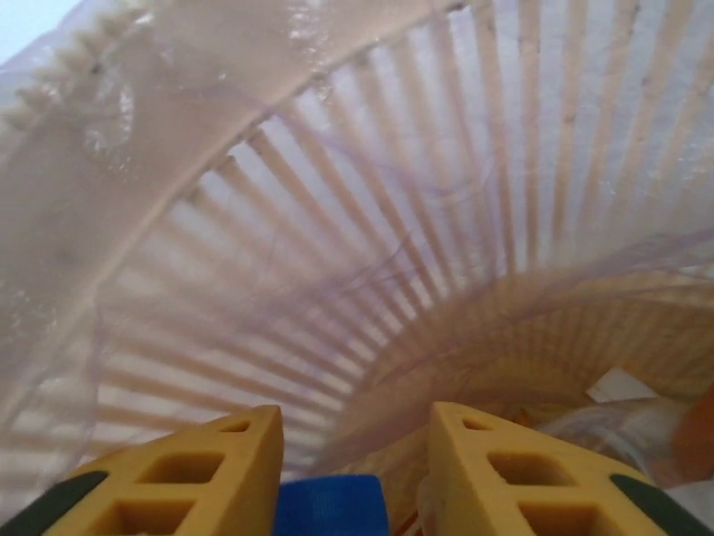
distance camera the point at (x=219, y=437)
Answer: 75 mm
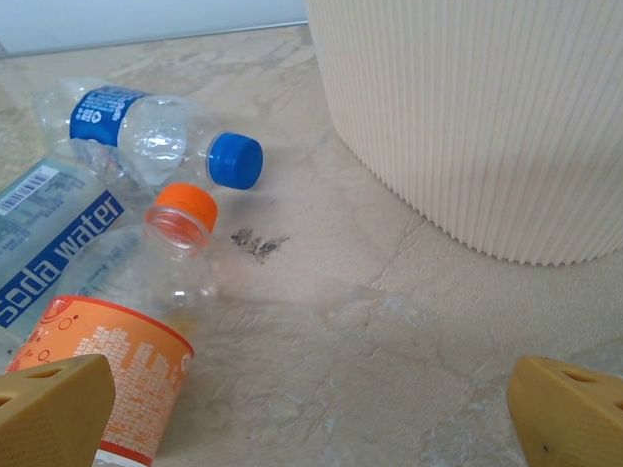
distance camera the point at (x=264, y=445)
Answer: 150 mm
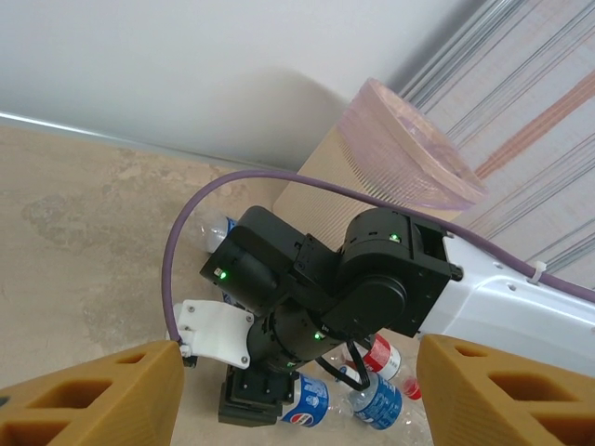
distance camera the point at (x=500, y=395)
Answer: 62 mm
